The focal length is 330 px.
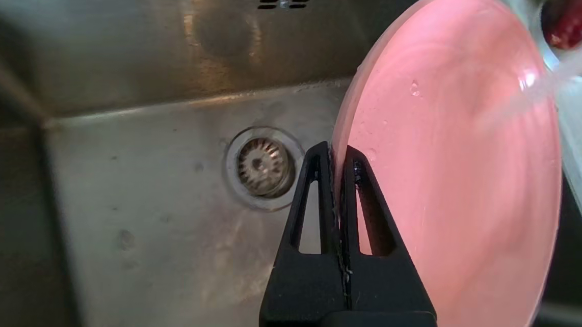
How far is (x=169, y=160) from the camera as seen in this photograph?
0.406m

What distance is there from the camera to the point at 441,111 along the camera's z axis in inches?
7.00

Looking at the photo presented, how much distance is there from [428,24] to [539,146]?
120 mm

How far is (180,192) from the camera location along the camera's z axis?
40.4 centimetres

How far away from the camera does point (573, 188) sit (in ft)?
1.123

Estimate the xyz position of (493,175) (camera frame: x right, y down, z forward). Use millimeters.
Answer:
(126, 8, 203)

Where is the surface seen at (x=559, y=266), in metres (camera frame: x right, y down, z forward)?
(0.306, 0.117, 0.366)

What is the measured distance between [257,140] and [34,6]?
27.0cm

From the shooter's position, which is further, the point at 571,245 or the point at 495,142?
the point at 571,245

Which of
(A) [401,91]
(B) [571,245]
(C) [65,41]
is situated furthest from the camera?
(B) [571,245]

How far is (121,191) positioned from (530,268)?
38.6 centimetres

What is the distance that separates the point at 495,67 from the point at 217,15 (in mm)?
221

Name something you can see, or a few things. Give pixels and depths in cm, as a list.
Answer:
- drain strainer (265, 166): 45.3 cm
- salmon-pink plate (456, 185): 19.0 cm

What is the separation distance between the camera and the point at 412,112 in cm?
16.6

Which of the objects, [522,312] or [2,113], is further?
[2,113]

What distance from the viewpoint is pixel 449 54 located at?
170 millimetres

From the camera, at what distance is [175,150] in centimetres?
41.0

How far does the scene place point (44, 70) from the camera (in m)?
0.288
